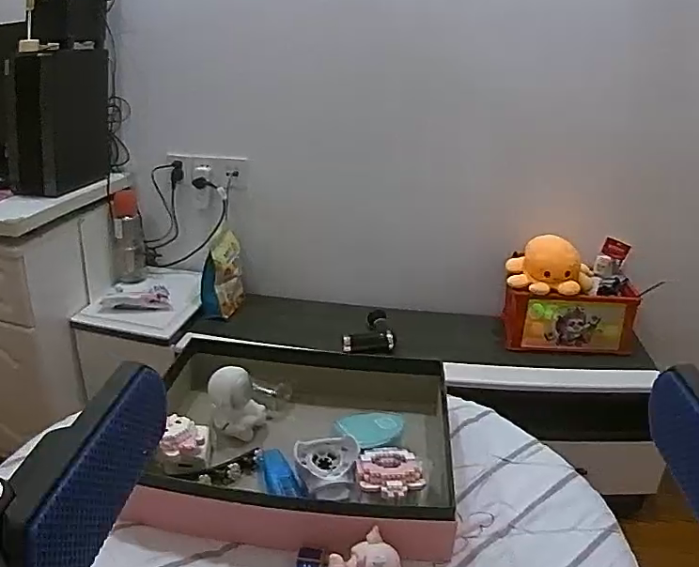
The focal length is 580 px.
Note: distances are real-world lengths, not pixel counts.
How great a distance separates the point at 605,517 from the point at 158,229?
1476mm

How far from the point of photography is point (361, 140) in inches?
57.95

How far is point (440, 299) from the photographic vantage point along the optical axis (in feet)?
5.229

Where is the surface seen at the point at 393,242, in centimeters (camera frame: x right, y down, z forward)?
(11.7, -11.0, 155.7)

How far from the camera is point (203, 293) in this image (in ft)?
4.844

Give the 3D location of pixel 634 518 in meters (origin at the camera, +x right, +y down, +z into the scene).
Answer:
(0.719, 0.642, 1.298)

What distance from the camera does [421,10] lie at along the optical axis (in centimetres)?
132.7

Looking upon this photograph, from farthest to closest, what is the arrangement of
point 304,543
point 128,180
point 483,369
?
1. point 128,180
2. point 483,369
3. point 304,543

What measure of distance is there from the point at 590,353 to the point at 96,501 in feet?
4.690

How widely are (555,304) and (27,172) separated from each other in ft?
4.431

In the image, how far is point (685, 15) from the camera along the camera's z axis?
1.211 m

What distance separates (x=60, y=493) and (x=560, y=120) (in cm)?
148.9

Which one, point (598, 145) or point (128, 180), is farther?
point (128, 180)

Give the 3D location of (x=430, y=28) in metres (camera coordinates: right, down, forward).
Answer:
(0.198, -0.636, 1.342)

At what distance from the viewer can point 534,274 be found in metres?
1.334

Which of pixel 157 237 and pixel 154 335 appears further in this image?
pixel 157 237

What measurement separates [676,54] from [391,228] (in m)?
0.909

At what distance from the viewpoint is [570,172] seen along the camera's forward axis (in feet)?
4.644

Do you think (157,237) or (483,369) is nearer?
(483,369)

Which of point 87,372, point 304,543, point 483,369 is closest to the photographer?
point 304,543

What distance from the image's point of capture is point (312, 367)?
0.622 metres

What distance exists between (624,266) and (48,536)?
63.93 inches

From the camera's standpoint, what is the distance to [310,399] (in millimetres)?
622
